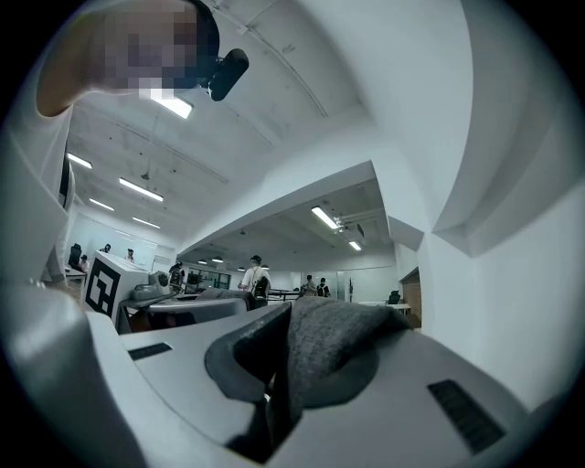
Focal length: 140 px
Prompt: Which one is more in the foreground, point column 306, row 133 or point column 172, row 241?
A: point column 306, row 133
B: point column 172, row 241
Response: A

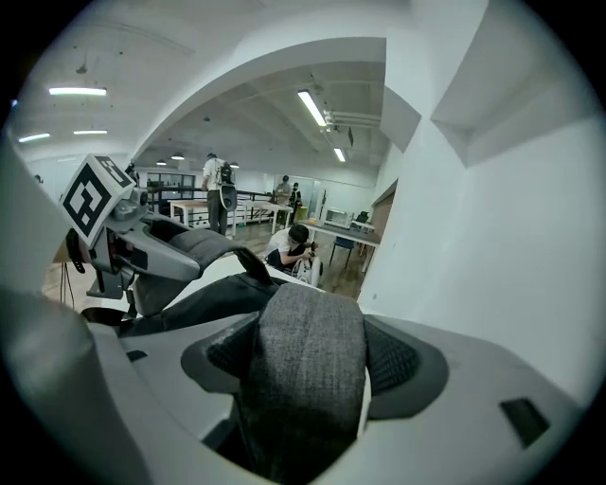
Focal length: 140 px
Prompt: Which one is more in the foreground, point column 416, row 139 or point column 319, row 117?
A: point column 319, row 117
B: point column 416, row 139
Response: B

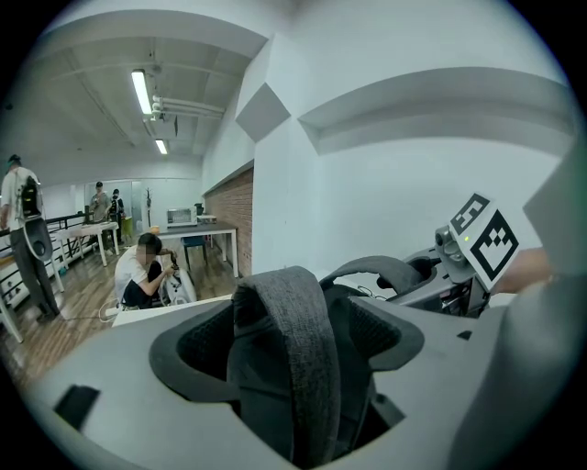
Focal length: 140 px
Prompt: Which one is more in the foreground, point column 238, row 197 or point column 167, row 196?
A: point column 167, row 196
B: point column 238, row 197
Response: B

